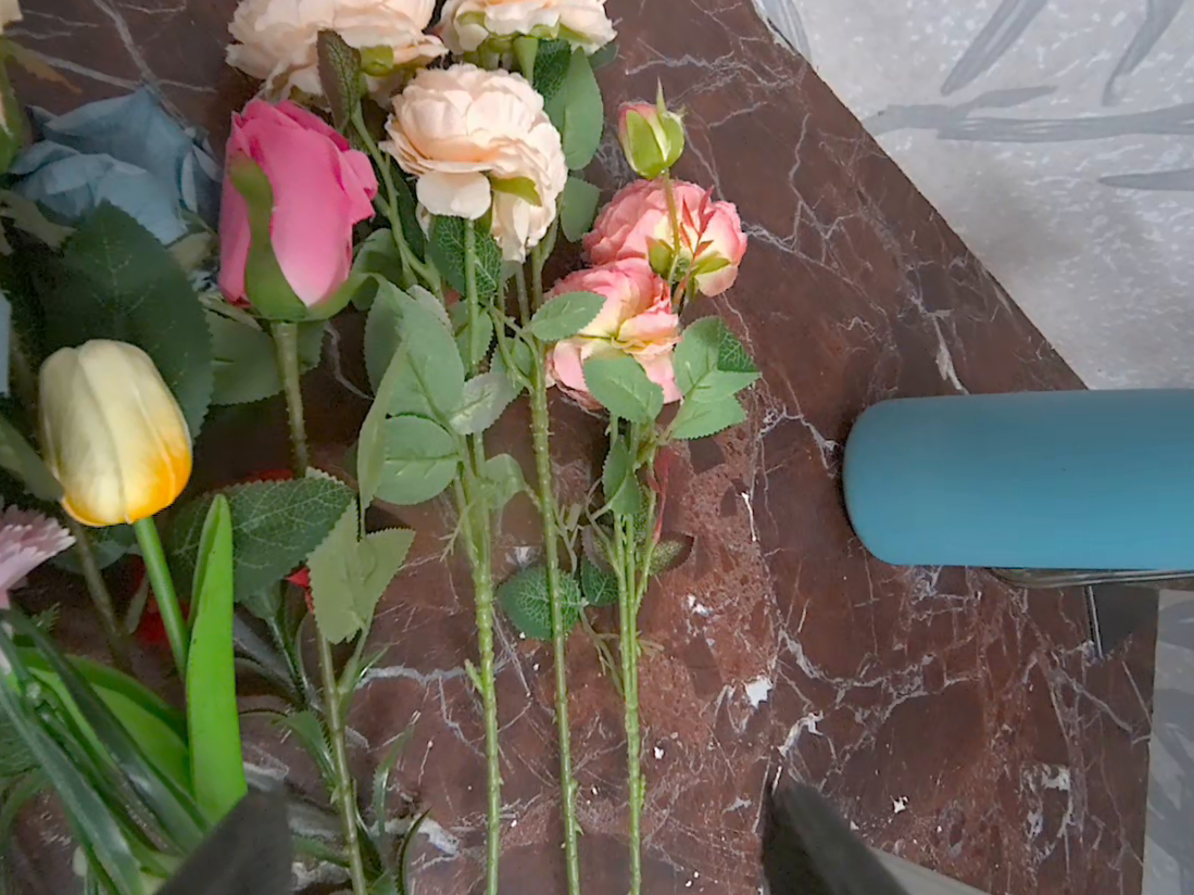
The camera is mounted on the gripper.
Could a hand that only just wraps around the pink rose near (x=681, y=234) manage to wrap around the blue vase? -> no
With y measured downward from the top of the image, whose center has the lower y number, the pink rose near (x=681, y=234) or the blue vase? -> the pink rose
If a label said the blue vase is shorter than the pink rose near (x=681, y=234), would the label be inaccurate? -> yes
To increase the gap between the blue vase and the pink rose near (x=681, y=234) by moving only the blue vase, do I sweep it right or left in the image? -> right
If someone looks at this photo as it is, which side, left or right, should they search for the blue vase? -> right
